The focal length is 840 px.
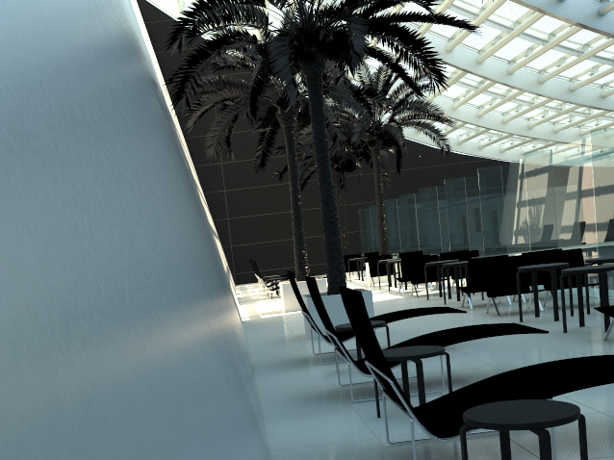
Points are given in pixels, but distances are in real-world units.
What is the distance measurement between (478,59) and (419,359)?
20.5 meters

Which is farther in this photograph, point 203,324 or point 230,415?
point 203,324

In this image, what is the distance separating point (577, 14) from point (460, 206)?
4.92 metres

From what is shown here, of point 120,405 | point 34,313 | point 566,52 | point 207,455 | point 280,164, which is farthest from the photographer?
point 280,164

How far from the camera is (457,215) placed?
2172 centimetres

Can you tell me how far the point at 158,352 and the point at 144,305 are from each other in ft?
0.37

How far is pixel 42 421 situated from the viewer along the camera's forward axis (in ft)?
2.28

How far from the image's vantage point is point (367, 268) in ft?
89.2

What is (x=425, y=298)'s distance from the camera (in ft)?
60.2

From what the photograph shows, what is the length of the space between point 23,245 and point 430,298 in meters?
17.6

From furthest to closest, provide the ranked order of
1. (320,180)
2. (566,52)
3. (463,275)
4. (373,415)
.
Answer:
(566,52)
(463,275)
(320,180)
(373,415)

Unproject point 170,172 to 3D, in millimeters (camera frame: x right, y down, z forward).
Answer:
(-960, -397, 5972)

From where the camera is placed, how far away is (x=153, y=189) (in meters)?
3.37

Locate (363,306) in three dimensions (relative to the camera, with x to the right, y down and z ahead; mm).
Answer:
(323, 443, 4860)

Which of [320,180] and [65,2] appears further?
[320,180]

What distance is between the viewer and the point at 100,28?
12.0 ft

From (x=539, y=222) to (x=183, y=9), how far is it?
82.5 ft

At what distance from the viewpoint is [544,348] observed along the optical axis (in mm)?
9519

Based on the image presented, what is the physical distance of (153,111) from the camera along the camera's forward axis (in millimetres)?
6969

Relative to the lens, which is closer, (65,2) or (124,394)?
(124,394)

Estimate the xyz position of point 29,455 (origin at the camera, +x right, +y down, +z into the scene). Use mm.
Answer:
(-217, 175, 625)

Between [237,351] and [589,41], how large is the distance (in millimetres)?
18808

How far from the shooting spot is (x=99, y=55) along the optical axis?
3.01 m
